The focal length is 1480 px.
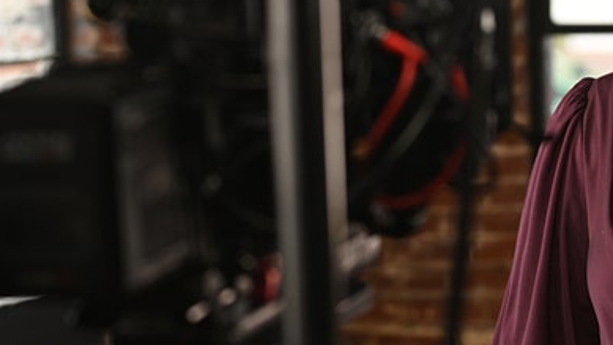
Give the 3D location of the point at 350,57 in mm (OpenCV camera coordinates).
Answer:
(30, -79, 1011)

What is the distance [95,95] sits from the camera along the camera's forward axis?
0.84 m

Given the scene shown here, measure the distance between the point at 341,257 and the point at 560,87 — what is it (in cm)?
253

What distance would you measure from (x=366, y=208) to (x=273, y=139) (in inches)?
5.5

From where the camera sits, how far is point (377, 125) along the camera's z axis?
1035 millimetres

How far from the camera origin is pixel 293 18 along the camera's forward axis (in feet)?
2.71

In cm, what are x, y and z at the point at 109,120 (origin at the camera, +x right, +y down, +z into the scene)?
(-11, -3, 83)

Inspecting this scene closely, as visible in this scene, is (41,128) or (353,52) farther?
(353,52)

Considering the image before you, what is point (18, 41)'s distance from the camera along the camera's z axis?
316cm

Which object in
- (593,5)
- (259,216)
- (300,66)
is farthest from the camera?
(593,5)

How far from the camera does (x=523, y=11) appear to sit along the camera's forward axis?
330 centimetres

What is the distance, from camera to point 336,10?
0.86 metres

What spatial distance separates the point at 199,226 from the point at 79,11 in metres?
2.40

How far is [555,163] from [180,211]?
1071 mm

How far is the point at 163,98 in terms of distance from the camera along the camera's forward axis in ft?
2.93

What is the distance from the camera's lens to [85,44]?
10.7 ft

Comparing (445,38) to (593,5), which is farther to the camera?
(593,5)

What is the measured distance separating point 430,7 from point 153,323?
297 mm

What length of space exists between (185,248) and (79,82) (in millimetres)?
124

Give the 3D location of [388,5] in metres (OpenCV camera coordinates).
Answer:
(0.06, -0.12, 1.02)

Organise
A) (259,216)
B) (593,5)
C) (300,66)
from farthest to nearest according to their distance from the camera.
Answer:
(593,5) → (259,216) → (300,66)

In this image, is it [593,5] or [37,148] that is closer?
[37,148]

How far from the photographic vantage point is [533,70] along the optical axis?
132 inches
